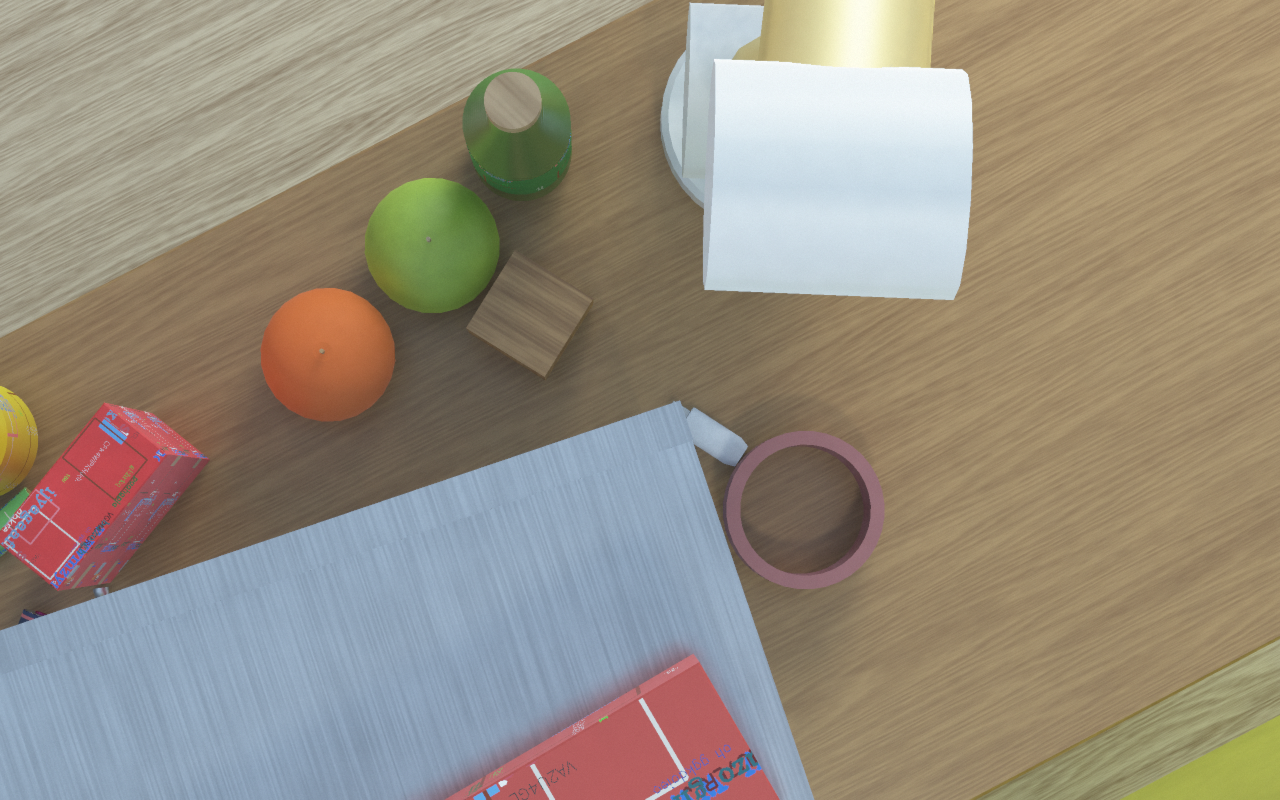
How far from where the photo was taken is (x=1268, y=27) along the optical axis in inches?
73.27

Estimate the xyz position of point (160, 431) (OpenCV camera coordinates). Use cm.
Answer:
(-27.2, 1.8, 175.8)

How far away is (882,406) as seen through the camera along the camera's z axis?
1.849 metres

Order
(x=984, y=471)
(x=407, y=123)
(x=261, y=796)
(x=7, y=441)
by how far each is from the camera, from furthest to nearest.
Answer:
(x=407, y=123) > (x=984, y=471) > (x=7, y=441) > (x=261, y=796)

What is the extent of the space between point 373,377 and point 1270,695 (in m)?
1.084

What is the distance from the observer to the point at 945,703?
1.844 m

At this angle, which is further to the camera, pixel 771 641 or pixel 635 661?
pixel 771 641

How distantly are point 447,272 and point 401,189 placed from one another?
0.059 m

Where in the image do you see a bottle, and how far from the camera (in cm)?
(518, 134), 164.7 cm

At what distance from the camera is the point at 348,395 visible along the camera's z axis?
1782mm

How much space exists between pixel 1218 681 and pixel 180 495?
108.1cm

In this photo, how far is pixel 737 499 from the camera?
70.77 inches

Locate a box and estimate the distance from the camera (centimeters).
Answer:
(102, 498), 165.4 centimeters

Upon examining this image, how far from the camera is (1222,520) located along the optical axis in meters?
1.850

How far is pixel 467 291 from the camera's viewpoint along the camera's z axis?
1793 mm

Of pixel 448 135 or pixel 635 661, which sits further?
pixel 448 135

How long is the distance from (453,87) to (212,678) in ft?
4.579

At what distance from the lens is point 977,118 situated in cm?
185.6

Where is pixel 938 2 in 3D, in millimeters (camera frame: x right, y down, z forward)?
(179, -238, 1858)
